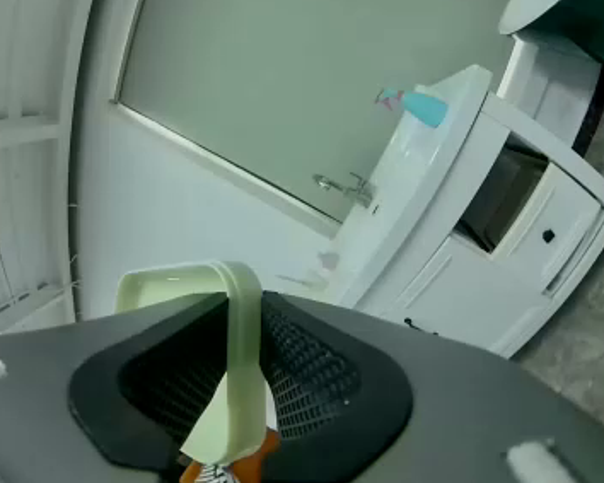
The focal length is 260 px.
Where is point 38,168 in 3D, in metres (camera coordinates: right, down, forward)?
(-1.950, -0.426, 1.275)

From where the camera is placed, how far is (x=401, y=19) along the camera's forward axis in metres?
0.870

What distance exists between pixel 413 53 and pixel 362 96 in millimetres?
307

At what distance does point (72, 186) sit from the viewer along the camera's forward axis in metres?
1.633

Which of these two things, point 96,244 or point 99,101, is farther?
point 96,244

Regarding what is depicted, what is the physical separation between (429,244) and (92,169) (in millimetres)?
2099

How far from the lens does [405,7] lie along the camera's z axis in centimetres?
83.8

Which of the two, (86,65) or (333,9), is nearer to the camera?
(333,9)

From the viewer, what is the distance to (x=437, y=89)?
74.4 centimetres

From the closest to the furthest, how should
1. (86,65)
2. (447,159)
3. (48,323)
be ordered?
(447,159) → (86,65) → (48,323)

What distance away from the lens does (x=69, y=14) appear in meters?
0.751

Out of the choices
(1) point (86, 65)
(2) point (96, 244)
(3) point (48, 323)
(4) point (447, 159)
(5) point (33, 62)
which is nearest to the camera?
(4) point (447, 159)

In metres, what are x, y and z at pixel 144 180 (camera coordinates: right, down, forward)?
(-0.980, -0.348, 1.390)

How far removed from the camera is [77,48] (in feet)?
2.946

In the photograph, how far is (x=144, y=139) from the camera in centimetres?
125.5

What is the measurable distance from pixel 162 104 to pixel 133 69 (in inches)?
14.45

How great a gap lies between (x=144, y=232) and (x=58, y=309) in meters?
2.000

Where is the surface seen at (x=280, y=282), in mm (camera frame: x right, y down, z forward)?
(-112, 225, 1446)

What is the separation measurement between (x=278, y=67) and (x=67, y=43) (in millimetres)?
1359

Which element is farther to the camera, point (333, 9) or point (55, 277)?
point (55, 277)

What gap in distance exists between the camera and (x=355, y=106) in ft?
3.622

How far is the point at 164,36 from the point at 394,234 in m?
1.617

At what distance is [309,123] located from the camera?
46.64 inches
